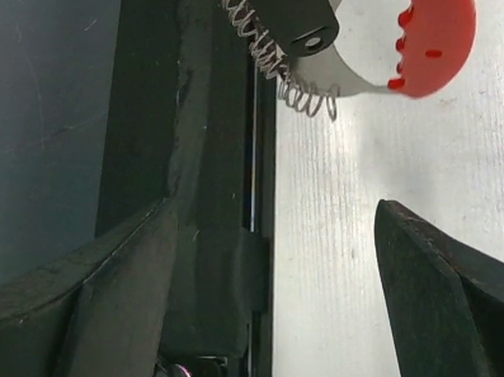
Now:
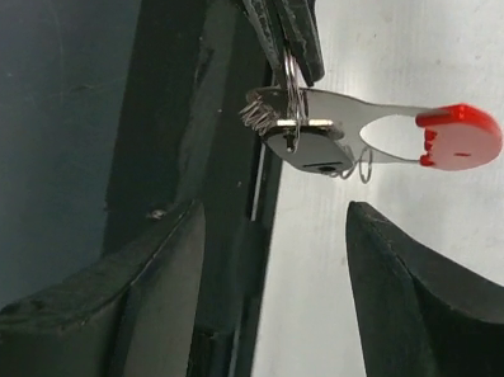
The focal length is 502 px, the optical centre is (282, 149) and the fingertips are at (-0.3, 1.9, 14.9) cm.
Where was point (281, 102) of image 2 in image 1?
out of view
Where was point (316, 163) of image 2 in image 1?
[303, 36]
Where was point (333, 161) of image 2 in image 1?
[318, 28]
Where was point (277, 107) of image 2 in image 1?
out of view
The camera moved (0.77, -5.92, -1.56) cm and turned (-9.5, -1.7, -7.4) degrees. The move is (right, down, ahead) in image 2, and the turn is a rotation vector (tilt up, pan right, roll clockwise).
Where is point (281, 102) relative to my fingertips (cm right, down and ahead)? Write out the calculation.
Match in image 1: out of view, so can't triangulate
Depth ≈ 13.6 cm
Right of the camera = (x - centre x) * depth / focal length = (281 - 282) * 13.6 / 502 = 0.0 cm
Down from the camera = (y - centre y) * depth / focal length = (102 - 149) * 13.6 / 502 = -1.3 cm
From the fingertips = (right, down, depth) - fingertips = (0.0, -1.3, 13.6) - (-0.3, 1.9, 14.9) = (0.3, -3.2, -1.3) cm
Would the fingertips close on that exact spot? no
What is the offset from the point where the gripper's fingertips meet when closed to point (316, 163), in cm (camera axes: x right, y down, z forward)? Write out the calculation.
Match in image 1: (303, 36)
Lens distortion: small
With the camera's turn undone = (303, 36) rotated by (9.5, 1.7, 7.4) degrees = (340, -51)
Shift in y = -51 - 163 = -214 px
Pixels from centre = -51 - 149 = -200 px
Depth = (focal length * move down - pixels from centre * move ahead) / shift = (502 * (-5.92) - (-200) * (-1.56)) / (-214) = (-2971.84 - 312) / (-214) = -3283.84 / (-214) = 15.3 cm
Right of the camera = (x - centre x) * depth / focal length = (316 - 282) * 15.3 / 502 = 1.0 cm
Down from the camera = (y - centre y) * depth / focal length = (163 - 149) * 15.3 / 502 = 0.4 cm
From the fingertips = (right, down, depth) - fingertips = (1.0, 0.4, 15.3) - (-0.3, 1.9, 14.9) = (1.3, -1.5, 0.4) cm
Would the fingertips close on that exact spot? maybe
